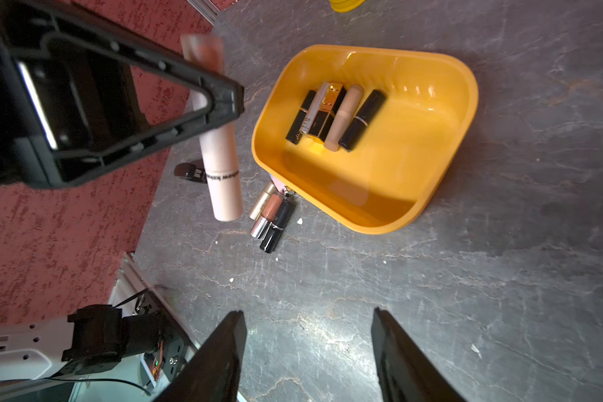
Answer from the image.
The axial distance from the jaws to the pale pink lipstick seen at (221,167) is 5.7 cm.
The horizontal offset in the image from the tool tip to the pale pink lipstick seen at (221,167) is 4.8 cm to the left.
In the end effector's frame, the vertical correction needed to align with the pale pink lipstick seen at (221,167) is 4.5 cm up.
